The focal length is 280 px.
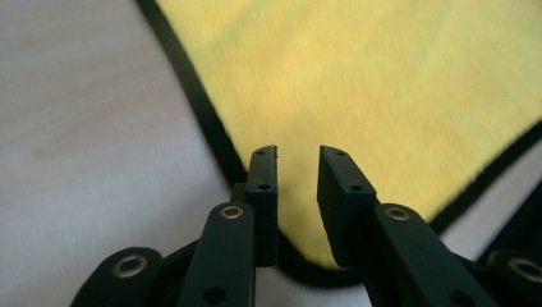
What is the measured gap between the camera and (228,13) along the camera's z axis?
17.2cm

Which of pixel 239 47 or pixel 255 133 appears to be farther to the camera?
pixel 239 47

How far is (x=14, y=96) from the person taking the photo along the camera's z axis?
0.393 feet

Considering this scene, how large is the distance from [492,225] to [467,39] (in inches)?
5.90

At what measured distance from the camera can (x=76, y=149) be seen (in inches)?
4.51

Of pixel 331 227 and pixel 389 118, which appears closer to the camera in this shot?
pixel 331 227

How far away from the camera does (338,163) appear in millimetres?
89

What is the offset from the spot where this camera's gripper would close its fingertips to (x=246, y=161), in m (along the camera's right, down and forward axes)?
(-0.022, -0.003, 0.015)

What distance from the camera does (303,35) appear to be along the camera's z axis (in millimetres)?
177

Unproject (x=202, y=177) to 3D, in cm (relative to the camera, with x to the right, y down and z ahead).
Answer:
(-2.9, 1.0, 12.0)

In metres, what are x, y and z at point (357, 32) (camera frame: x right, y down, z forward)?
(0.060, -0.083, 0.190)

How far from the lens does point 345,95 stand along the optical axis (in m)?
0.159

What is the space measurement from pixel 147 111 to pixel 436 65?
7.38 inches

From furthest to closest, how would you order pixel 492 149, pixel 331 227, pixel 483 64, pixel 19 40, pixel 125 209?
pixel 483 64
pixel 492 149
pixel 19 40
pixel 125 209
pixel 331 227

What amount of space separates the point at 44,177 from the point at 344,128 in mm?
136

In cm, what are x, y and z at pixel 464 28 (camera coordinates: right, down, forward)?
(15.5, -9.9, 21.8)

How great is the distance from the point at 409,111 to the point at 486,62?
3.85 inches

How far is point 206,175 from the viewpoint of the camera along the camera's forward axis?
0.121m

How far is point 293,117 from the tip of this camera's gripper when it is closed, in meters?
0.041

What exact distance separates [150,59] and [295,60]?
0.081m

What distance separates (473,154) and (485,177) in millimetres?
14

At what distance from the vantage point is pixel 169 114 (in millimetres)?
131

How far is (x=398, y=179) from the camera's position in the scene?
0.140 m

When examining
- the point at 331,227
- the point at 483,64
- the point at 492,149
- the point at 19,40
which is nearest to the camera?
the point at 331,227

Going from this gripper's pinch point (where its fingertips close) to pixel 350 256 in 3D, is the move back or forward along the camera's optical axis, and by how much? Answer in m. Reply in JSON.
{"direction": "back", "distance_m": 0.035}

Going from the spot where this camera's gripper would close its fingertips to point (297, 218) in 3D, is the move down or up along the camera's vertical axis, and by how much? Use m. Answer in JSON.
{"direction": "down", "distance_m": 0.019}

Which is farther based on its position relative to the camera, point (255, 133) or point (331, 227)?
point (255, 133)
